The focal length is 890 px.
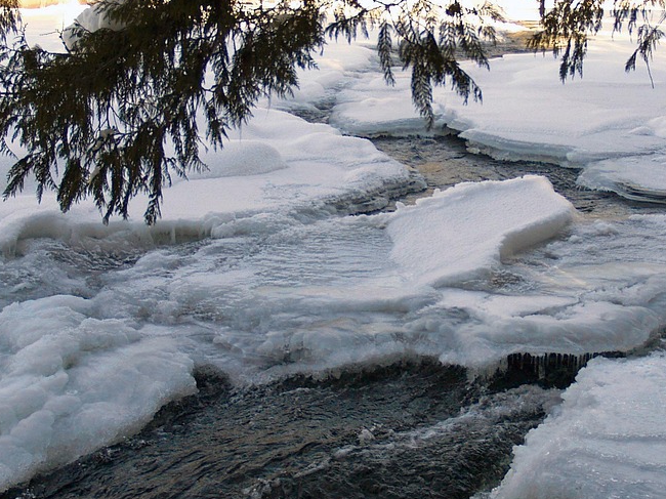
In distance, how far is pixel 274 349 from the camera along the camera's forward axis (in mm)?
6553

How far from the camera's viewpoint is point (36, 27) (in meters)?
18.4

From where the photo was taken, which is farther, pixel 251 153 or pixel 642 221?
pixel 251 153

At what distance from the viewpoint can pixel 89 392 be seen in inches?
234

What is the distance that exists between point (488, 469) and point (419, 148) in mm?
7815

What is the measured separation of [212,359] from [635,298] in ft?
10.9

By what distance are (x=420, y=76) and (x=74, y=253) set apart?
4715 mm

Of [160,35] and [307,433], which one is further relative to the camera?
[307,433]

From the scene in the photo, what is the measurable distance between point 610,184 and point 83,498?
24.2 ft

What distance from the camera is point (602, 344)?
6414 millimetres

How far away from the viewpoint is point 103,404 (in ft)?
19.2

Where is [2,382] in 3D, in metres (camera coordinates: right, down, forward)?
(-2.11, 0.85, 5.97)

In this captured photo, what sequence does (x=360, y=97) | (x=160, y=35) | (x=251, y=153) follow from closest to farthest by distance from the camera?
1. (x=160, y=35)
2. (x=251, y=153)
3. (x=360, y=97)

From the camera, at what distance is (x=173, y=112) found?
13.1 feet

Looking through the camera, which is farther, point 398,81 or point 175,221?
point 398,81

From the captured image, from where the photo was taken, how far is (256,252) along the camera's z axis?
8.27 meters

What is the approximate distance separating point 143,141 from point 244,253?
4.23 m

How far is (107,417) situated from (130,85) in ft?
8.29

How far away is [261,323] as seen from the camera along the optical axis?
22.5ft

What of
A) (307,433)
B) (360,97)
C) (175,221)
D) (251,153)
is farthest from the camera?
(360,97)

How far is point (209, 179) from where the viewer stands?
33.3 feet

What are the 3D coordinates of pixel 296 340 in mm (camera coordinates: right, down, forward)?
(-257, 662, 6581)

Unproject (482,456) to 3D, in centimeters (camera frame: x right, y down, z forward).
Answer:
(87, 121, 521)
